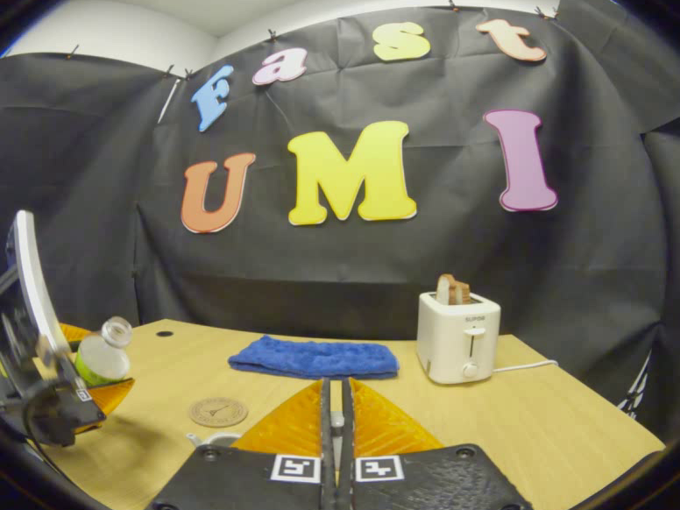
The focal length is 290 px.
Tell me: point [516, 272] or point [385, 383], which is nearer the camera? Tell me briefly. Comparing point [516, 272] and point [385, 383], the smaller distance from the camera belongs to point [385, 383].
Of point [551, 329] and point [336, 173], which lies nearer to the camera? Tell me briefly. Of the two, point [551, 329] and point [336, 173], the one nearest the camera is point [551, 329].
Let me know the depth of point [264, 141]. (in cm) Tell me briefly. Point [264, 141] is at a depth of 82.9 centimetres.
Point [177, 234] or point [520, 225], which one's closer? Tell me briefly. Of point [177, 234] and point [520, 225], the one nearer the lens is point [520, 225].
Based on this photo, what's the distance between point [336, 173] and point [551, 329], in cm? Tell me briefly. Straight-line distance, point [336, 173] to point [551, 329]: 73.3 centimetres.
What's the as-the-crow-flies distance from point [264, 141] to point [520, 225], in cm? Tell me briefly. The vector from point [264, 141] to point [520, 225] has a length of 80.2 centimetres.
